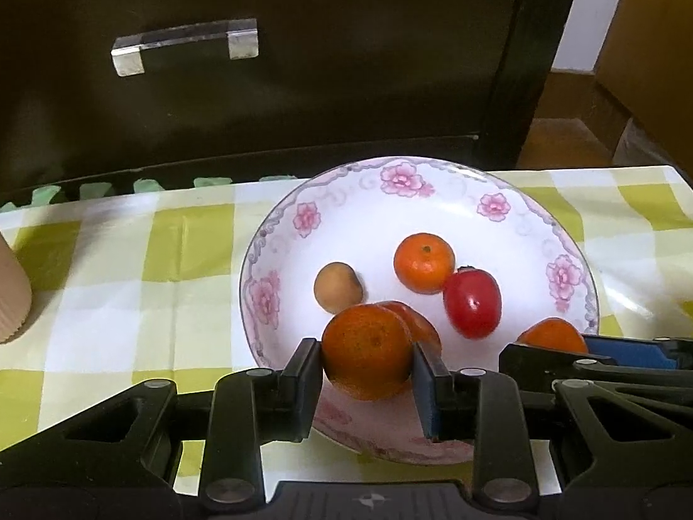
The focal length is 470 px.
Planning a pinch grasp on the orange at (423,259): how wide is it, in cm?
approx. 3.0 cm
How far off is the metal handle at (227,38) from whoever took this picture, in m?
approx. 0.247 m
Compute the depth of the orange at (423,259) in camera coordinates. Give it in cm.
approx. 24.2 cm
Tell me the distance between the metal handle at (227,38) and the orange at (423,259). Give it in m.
approx. 0.168 m
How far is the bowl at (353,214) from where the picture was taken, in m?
approx. 0.278 m
